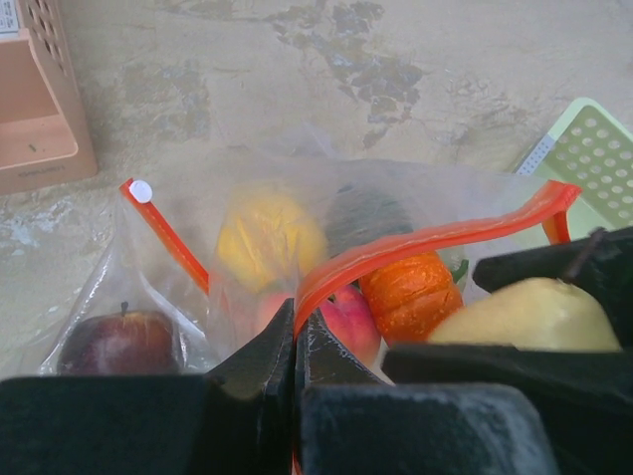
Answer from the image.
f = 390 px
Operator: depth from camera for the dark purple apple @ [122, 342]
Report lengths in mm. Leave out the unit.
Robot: 245
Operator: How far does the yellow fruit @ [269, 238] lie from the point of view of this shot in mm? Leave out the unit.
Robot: 278
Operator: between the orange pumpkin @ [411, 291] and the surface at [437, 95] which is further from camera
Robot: surface at [437, 95]
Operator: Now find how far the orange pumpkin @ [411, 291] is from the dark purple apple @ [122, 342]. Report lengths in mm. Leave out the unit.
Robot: 182
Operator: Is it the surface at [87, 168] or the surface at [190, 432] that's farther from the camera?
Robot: surface at [87, 168]
